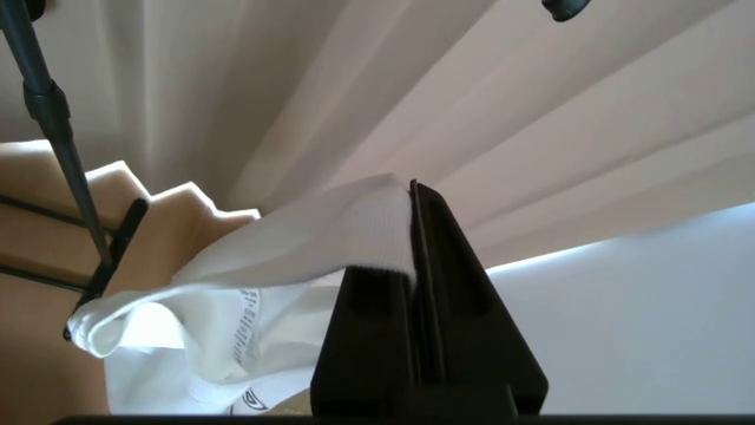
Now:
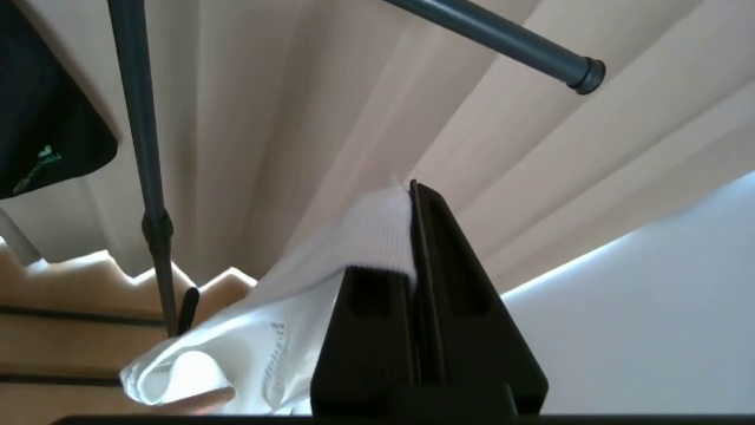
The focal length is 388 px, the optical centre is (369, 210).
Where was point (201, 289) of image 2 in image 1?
[152, 198]
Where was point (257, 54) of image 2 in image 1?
out of view
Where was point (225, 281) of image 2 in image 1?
[181, 195]
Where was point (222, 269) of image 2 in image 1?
[179, 182]
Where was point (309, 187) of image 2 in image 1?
[274, 109]
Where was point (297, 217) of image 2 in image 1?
[259, 142]
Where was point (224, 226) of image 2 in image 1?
[180, 133]
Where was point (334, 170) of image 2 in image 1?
[302, 96]
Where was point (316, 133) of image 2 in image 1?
[286, 46]
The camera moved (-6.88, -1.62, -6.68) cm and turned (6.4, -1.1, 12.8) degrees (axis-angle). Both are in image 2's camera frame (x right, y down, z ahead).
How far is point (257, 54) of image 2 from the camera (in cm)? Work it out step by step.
In image 1: out of view, so can't triangulate
Estimated depth ≈ 57.0 cm
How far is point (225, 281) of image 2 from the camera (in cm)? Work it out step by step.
In image 1: (181, 195)
Lens distortion: small
Corrected for the turn = (181, 195) rotated by (-6.4, 1.1, -12.8) degrees = (195, 279)
Shift in x = 195 − 225 = -30 px
Pixels from centre = 195 − 369 = -174 px
Depth = (focal length × move right − pixels from centre × move ahead) ÷ shift = (388 × (-6.88) − (-174) × (-6.68)) ÷ (-30) = (-2669.44 − 1162.32) ÷ (-30) = -3831.76 ÷ (-30) = 127.7 cm
